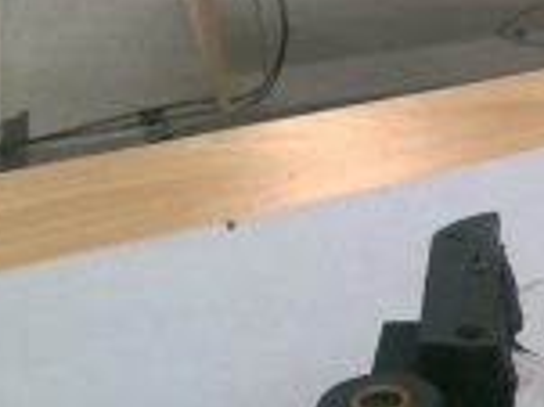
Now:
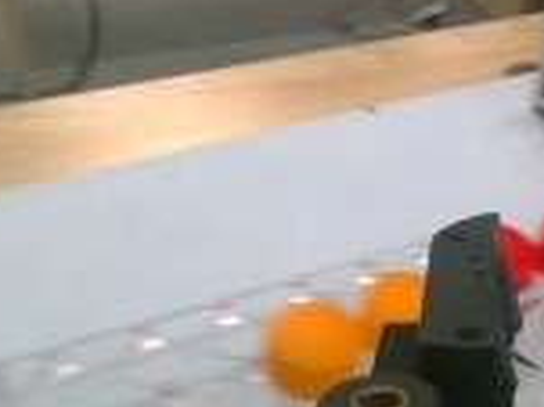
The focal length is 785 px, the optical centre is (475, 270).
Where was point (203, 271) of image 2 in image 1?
hidden
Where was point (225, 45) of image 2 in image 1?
[400, 51]
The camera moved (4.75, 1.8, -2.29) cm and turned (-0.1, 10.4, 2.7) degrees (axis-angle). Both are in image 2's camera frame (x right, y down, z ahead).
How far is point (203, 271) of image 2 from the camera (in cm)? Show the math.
In image 1: hidden, so can't triangulate
Depth by eye ≈ 34.0 cm
